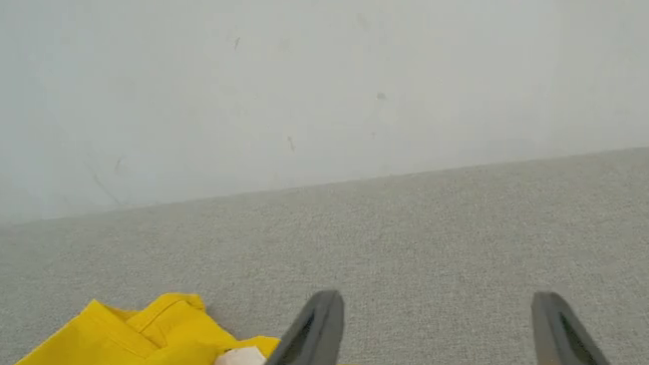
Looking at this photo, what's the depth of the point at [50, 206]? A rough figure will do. 0.77 m
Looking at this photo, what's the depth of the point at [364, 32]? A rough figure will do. 0.59 m
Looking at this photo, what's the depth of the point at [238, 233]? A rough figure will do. 0.45 m
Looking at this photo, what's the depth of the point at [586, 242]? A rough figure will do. 0.33 m
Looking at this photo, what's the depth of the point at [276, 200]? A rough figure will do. 0.50 m
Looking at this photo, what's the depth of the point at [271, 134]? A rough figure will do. 0.67 m
